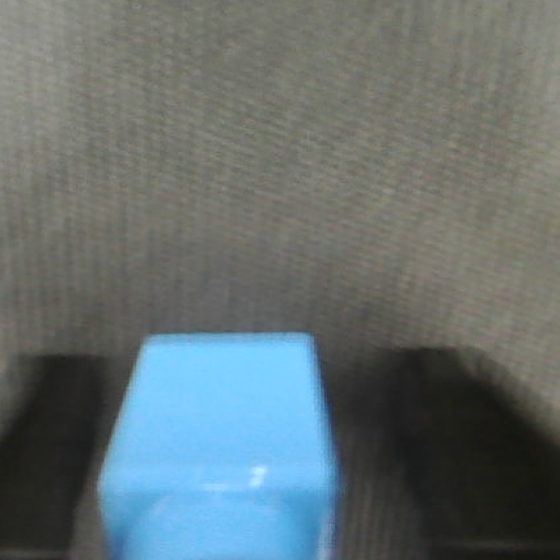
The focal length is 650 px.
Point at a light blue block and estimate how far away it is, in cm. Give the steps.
Pixel: (219, 471)
Opposite edges: (109, 446), (332, 446)
Size in the image = 332 − 109 = 223 px
True size ≈ 2.8 cm
Distance = focal length × true size / size in the image = 650 × 2.8 / 223 = 8.2 cm
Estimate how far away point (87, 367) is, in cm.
10.7
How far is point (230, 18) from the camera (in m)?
0.100
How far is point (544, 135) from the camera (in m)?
0.103
